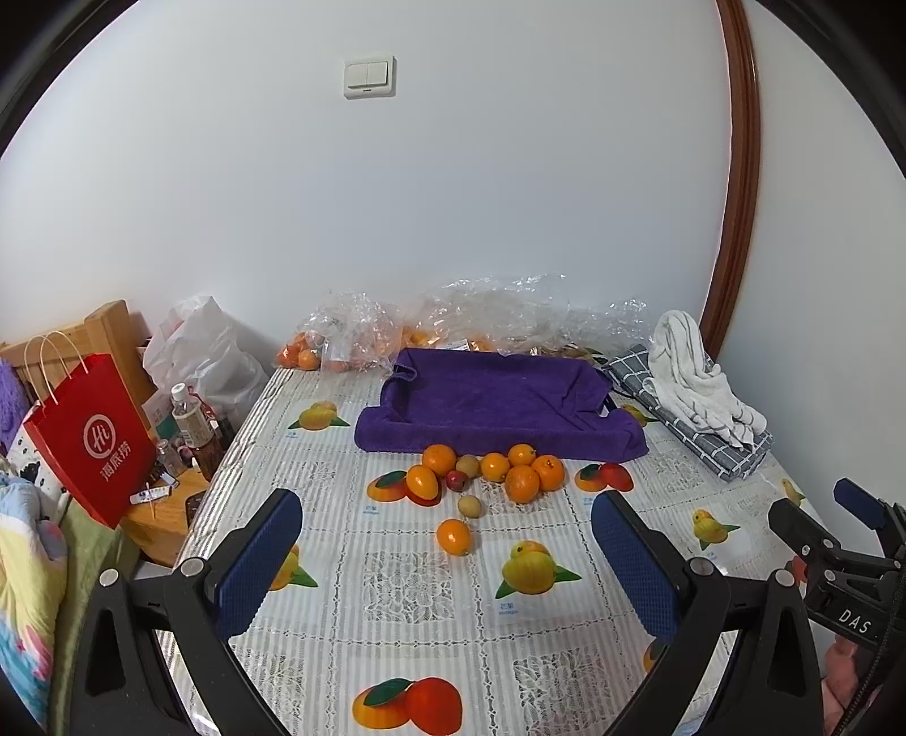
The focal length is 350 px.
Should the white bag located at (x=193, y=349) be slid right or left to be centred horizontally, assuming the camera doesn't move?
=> right
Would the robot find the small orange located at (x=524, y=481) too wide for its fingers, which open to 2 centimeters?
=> yes
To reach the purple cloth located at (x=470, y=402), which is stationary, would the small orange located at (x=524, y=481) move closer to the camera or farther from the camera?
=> farther
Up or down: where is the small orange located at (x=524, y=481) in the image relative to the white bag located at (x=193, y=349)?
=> down
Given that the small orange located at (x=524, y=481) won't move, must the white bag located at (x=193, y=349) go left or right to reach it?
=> right
